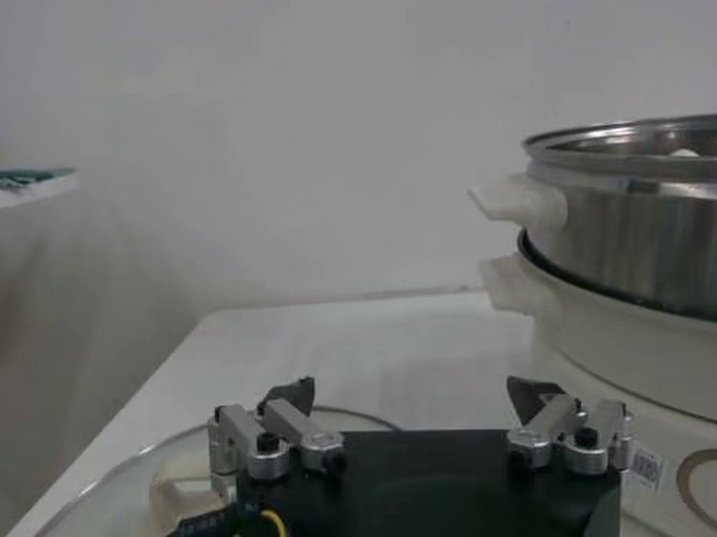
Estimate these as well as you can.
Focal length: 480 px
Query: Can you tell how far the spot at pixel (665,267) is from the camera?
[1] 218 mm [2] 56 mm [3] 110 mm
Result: [1] 218 mm
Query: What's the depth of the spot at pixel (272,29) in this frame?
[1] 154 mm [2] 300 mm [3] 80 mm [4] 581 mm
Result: [4] 581 mm
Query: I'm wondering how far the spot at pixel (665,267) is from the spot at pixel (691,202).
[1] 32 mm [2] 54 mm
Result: [1] 32 mm
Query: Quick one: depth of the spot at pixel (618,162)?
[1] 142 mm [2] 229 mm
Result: [2] 229 mm
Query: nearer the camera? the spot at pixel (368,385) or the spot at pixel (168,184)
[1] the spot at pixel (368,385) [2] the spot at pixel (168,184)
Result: [1] the spot at pixel (368,385)
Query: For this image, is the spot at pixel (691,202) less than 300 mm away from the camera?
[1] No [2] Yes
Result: [2] Yes
